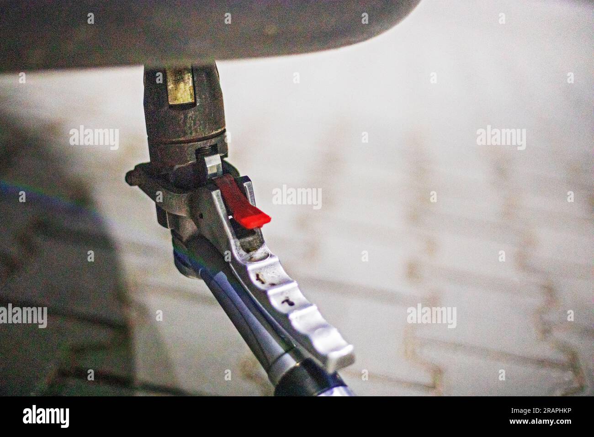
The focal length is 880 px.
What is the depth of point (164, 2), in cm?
40.5
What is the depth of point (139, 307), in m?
0.67
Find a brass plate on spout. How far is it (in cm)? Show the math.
Position in the image: (180, 86)
Edges: (178, 68), (182, 104)
Span in the image = sqrt((182 - 178)^2 + (104 - 68)^2) = 36 px
Actual span ≈ 2.1 cm
Depth = focal length * actual span / span in the image = 880 * 2.1 / 36 = 51.3 cm
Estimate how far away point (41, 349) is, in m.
0.62
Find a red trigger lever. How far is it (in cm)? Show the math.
Position in the image: (240, 204)
Edges: (217, 177), (260, 227)
Span in the image = sqrt((260 - 217)^2 + (227 - 177)^2) = 66 px
Actual span ≈ 3.8 cm
Depth = focal length * actual span / span in the image = 880 * 3.8 / 66 = 50.7 cm
